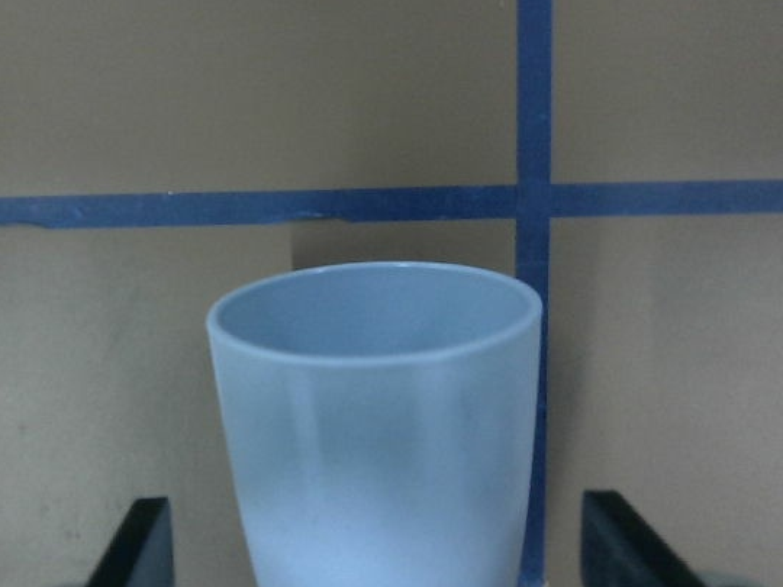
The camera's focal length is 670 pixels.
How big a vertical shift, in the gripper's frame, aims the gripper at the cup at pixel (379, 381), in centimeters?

3.8 cm up

